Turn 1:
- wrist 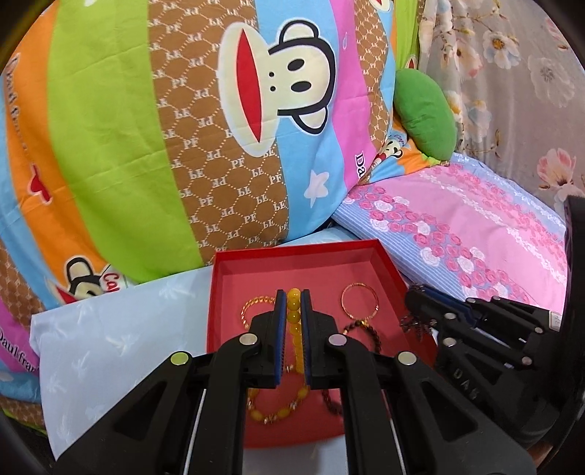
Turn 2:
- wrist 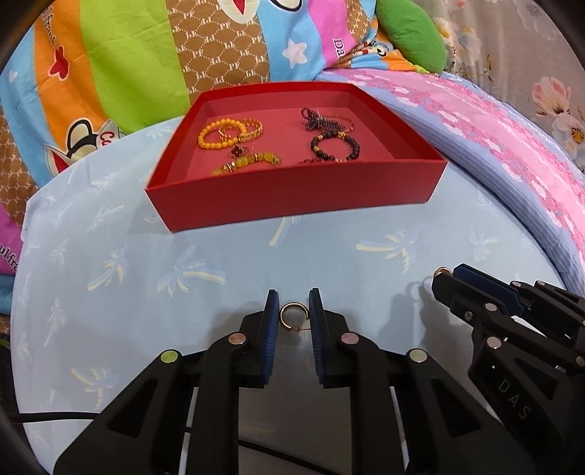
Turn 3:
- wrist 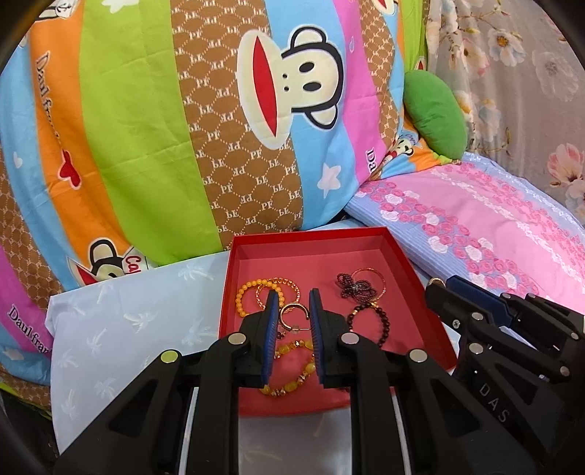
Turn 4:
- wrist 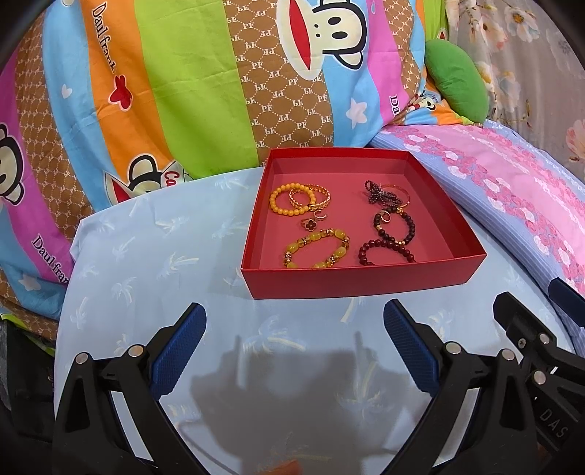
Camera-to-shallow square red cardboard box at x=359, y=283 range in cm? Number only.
18.8
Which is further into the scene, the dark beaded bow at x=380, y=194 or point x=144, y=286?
dark beaded bow at x=380, y=194
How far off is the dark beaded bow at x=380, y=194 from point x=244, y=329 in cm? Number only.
24.8
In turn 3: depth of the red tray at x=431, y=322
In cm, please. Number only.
21.6
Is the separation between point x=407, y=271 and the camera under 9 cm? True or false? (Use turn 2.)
false
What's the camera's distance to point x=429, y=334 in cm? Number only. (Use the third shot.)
21.8
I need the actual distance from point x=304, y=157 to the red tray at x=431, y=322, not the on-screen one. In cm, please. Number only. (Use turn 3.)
29.1
